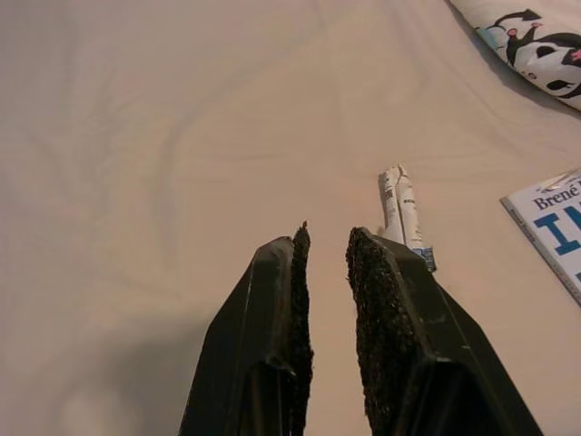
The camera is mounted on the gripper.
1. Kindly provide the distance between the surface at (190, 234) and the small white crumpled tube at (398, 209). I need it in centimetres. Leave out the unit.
19.8
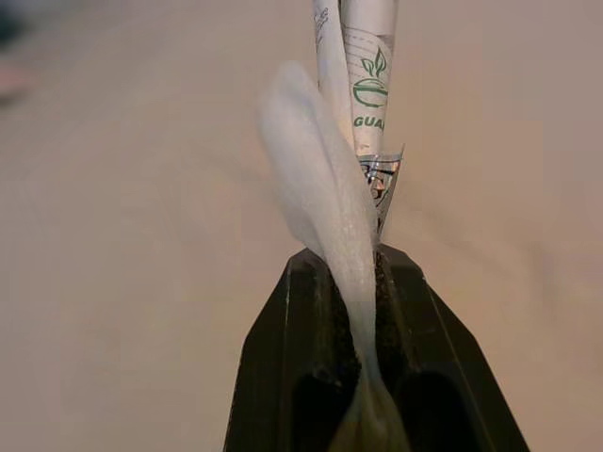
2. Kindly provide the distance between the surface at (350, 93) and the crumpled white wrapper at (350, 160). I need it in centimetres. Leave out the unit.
2.8
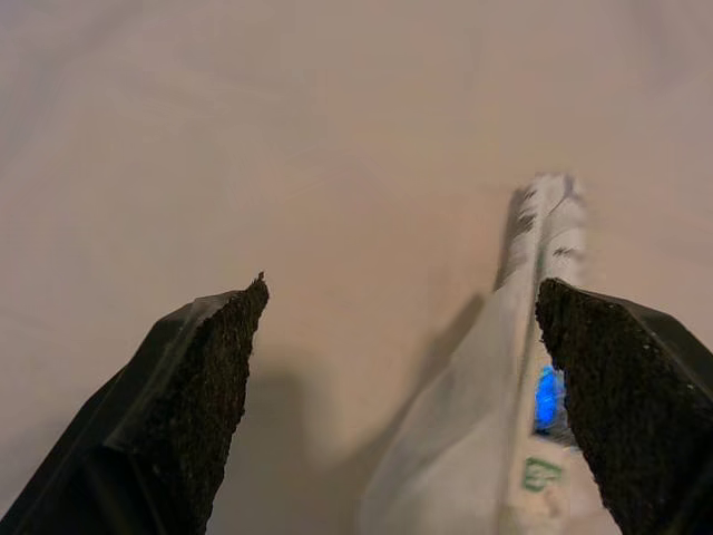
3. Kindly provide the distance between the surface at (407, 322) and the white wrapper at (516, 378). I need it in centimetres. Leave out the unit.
3.8
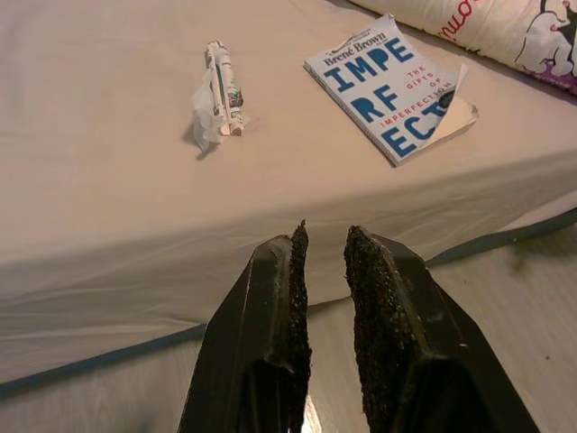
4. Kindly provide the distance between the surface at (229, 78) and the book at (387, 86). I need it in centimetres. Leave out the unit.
20.4
